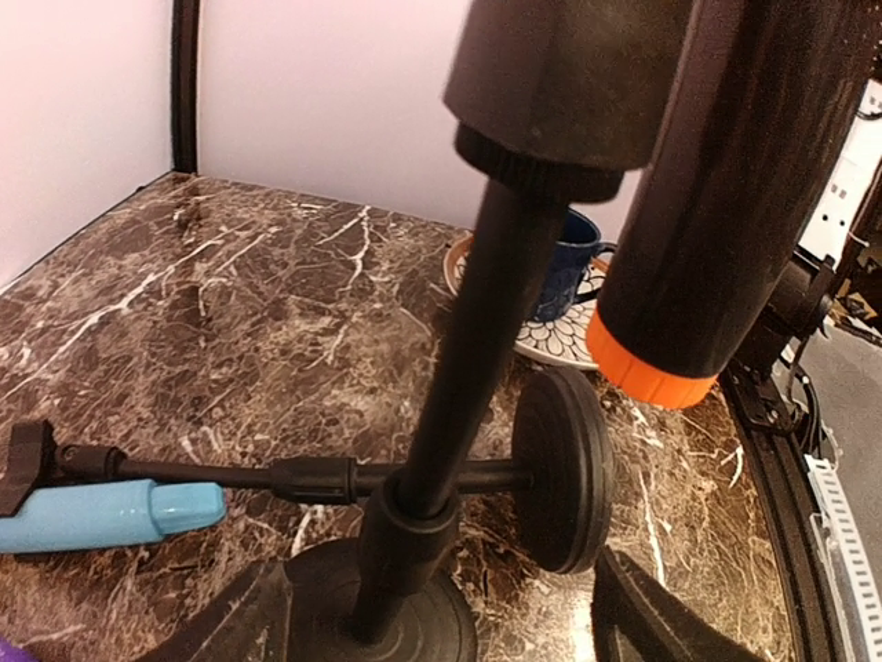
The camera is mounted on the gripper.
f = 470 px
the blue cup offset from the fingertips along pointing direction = 29.8 cm
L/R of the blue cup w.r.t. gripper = right
